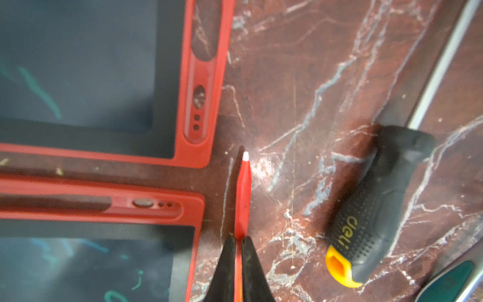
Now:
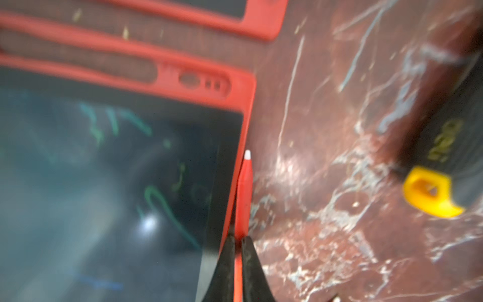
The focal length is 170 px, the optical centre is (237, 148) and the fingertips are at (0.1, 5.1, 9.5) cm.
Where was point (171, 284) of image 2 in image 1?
out of view
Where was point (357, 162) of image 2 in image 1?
[290, 237]
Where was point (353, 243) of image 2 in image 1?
[294, 294]
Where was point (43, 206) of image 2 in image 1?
out of view
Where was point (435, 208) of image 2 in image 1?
[342, 281]
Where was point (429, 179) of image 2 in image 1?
[338, 259]
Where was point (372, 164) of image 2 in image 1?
[303, 237]
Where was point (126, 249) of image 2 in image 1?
out of view
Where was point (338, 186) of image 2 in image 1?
[277, 257]
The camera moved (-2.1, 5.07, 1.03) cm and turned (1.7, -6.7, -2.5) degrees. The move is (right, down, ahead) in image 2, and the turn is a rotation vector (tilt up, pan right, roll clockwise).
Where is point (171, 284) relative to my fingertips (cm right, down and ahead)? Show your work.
In image 1: out of view, so can't triangulate
Depth by eye ≈ 10.3 cm
Right of the camera ≈ -4.0 cm
Down from the camera ≈ 7.7 cm
Offset = (right, down, depth) − fingertips = (-4.0, 7.7, 10.3) − (0.1, 5.1, 9.5) = (-4.1, 2.6, 0.8) cm
Between the fingers? no
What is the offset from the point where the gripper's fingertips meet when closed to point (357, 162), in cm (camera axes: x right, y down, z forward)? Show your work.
In image 1: (290, 237)
Lens distortion: small
Corrected for the turn = (290, 237) rotated by (-1.7, 6.7, 2.5) degrees = (309, 250)
Parallax in y = 250 − 162 = 88 px
Pixels from centre = 250 − 148 = 102 px
Depth = (focal length × move down − pixels from centre × move ahead) ÷ parallax = (170 × 5.07 − 102 × 1.03) ÷ 88 = (861.9 − 105.06) ÷ 88 = 756.84 ÷ 88 = 8.6 cm
Right of the camera = (x − centre x) × depth ÷ focal length = (357 − 237) × 8.6 ÷ 170 = 6.1 cm
Down from the camera = (y − centre y) × depth ÷ focal length = (162 − 148) × 8.6 ÷ 170 = 0.7 cm
Offset = (right, down, depth) − fingertips = (6.1, 0.7, 8.6) − (0.1, 5.1, 9.5) = (6.0, -4.4, -0.9) cm
Between the fingers? no
